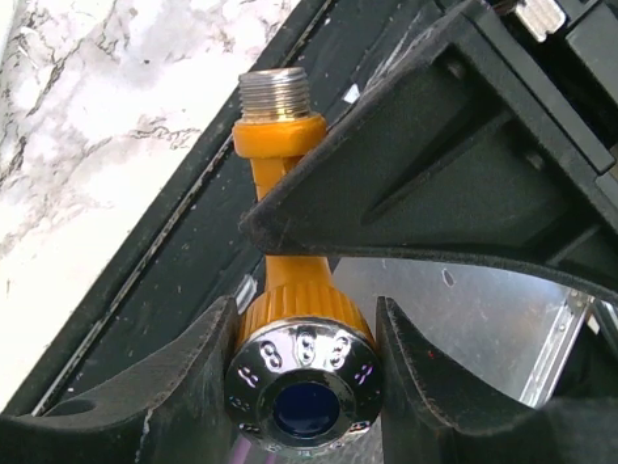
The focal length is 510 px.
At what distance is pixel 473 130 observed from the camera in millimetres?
123

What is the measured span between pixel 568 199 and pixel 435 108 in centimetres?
4.2

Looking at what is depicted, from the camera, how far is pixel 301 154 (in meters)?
0.149

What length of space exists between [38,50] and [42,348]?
0.151 metres

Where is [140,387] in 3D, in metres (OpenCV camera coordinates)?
(-0.028, 0.026, 0.086)

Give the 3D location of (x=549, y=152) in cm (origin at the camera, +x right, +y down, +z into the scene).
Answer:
(5.5, -1.8, 11.5)

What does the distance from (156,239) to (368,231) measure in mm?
197

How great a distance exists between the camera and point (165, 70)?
0.295 meters

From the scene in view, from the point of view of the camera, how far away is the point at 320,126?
0.494ft

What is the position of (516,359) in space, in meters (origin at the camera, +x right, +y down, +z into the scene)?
(0.252, 0.155, 0.605)

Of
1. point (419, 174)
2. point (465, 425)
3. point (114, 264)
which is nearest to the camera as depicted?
point (465, 425)

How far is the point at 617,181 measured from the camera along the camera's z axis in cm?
11.9

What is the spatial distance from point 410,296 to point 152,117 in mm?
272

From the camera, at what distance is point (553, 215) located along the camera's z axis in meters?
0.131

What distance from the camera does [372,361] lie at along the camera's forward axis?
0.117m

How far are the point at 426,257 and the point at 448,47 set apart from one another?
0.055 meters

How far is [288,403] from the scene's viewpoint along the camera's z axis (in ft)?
0.353

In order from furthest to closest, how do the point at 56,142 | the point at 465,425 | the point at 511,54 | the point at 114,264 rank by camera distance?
the point at 114,264, the point at 56,142, the point at 511,54, the point at 465,425

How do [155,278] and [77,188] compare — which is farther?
[155,278]

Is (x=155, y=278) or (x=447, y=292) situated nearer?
(x=155, y=278)

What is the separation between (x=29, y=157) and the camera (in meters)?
0.259

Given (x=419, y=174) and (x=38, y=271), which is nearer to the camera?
(x=419, y=174)

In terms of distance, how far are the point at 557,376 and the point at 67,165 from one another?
65.9cm
